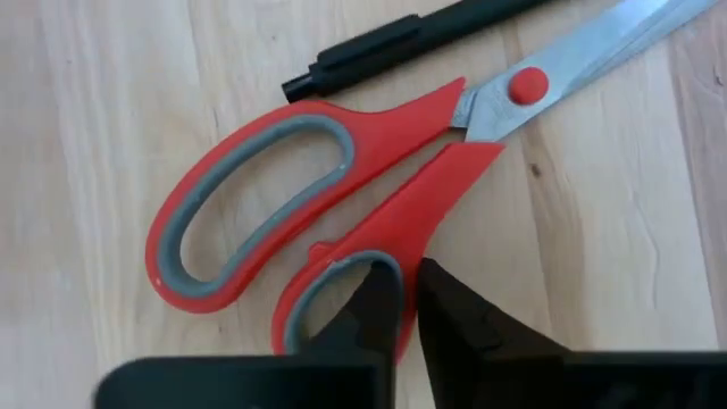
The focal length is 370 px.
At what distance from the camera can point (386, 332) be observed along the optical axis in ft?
0.213

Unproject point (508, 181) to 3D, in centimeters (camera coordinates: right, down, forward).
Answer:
(4.1, -0.8, 10.5)

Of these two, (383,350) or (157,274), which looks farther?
(157,274)

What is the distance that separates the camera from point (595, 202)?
4.11 inches

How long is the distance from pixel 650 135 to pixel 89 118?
0.164 meters

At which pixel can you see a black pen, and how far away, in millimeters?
(397, 41), 101 millimeters

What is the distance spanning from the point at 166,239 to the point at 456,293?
0.241 ft

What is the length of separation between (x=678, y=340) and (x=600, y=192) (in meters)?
0.048

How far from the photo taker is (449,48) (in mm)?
105

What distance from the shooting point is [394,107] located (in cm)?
10.6

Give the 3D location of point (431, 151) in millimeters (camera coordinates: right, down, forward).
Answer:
(18, -16, 102)

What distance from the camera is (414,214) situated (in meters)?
0.094

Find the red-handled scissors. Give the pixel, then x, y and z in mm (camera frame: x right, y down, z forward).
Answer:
(340, 194), at (-7, -3, 95)

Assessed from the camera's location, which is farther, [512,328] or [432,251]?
[432,251]

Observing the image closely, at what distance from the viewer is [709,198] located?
0.339 feet

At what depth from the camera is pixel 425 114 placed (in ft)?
0.313

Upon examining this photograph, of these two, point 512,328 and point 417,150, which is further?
point 417,150

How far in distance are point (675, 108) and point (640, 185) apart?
0.079 ft

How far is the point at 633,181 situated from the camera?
0.341 feet
